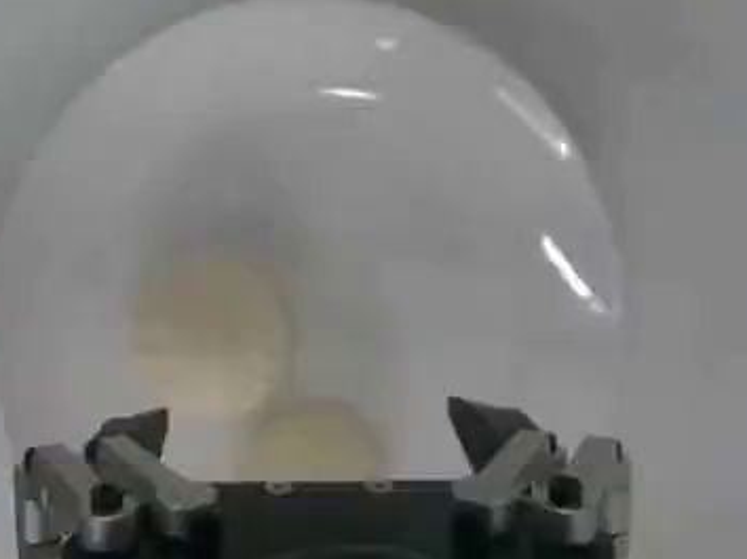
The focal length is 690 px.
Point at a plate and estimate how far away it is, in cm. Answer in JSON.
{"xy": [444, 197], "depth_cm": 35.4}
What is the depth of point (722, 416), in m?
0.39
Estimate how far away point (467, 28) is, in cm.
35.8
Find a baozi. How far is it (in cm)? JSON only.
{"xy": [315, 446], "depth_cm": 35.4}
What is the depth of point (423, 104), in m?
0.34
